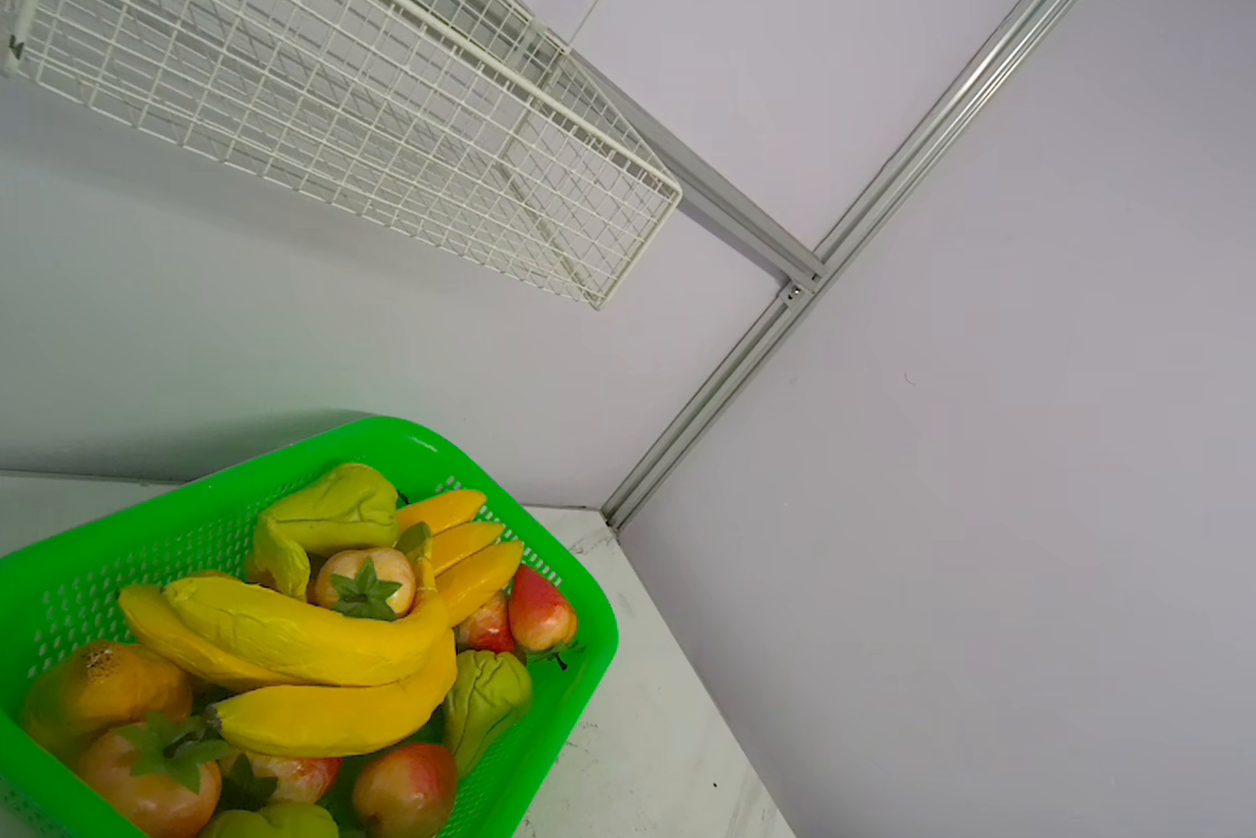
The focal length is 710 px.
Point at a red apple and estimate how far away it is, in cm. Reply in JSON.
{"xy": [401, 799], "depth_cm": 42.9}
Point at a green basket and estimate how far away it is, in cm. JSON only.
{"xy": [35, 606], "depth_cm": 33.4}
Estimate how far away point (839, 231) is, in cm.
81.2
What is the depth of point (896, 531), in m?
0.787
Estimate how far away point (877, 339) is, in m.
0.809
